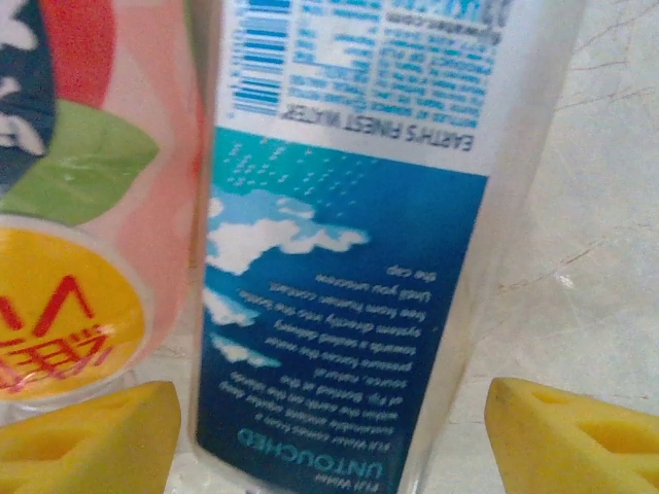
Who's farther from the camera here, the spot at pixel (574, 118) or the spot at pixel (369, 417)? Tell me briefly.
The spot at pixel (574, 118).

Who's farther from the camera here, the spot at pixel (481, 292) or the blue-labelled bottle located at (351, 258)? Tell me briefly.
The spot at pixel (481, 292).

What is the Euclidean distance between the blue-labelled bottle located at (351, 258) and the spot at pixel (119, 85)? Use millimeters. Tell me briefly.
roughly 49 mm

